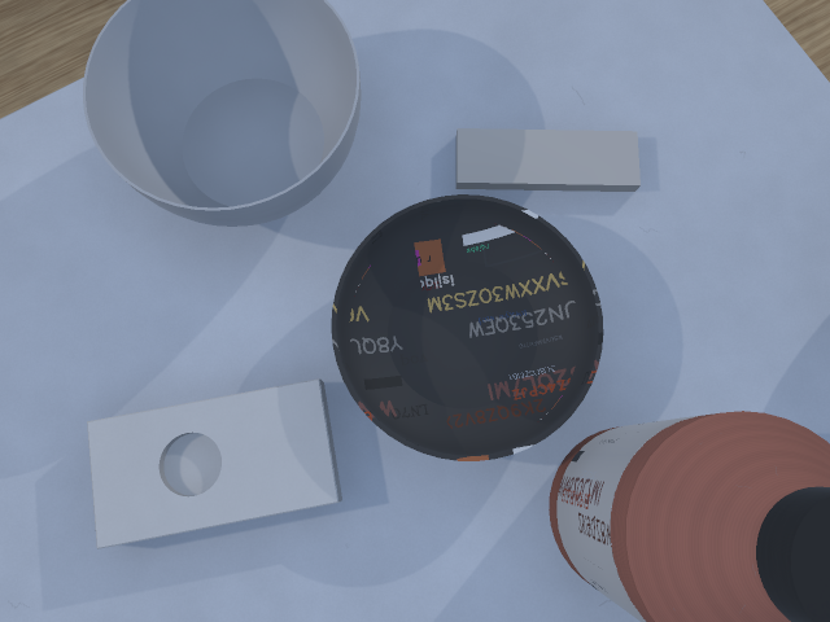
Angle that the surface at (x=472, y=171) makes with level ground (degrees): 0
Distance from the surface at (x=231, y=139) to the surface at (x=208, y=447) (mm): 133
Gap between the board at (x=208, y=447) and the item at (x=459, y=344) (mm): 11
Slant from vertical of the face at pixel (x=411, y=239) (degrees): 47
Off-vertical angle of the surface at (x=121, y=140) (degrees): 15
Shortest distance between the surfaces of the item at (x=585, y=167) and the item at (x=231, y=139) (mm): 47
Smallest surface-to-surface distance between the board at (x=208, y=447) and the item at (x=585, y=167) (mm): 102
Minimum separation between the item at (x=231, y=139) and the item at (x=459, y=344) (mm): 25
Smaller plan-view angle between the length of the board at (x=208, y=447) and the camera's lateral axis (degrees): 11
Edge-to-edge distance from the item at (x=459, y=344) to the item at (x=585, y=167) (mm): 18
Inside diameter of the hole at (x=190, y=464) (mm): 24
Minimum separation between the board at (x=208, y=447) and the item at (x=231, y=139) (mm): 63
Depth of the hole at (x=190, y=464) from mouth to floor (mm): 5
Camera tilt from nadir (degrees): 12
